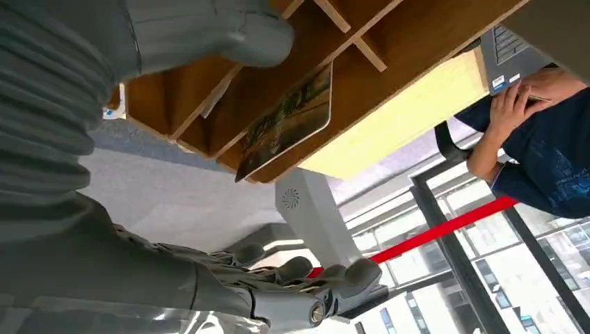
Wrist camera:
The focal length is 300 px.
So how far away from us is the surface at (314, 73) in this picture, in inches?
5.3

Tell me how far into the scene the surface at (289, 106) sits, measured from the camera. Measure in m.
0.137

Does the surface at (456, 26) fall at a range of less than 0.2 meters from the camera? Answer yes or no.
yes

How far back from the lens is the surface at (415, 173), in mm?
2708

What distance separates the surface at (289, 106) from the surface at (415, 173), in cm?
278.9

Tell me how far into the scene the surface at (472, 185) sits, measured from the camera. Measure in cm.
320.2

